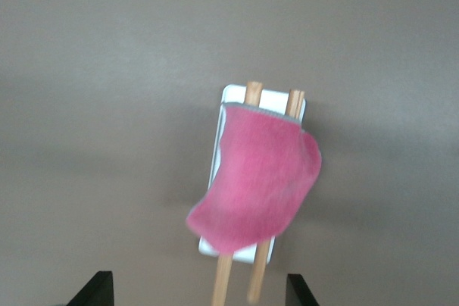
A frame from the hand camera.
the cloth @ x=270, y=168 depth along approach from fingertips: 0.118 metres
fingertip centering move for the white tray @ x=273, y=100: 0.079 metres to the right, then 0.143 metres up
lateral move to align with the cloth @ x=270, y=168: 0.058 metres to the right
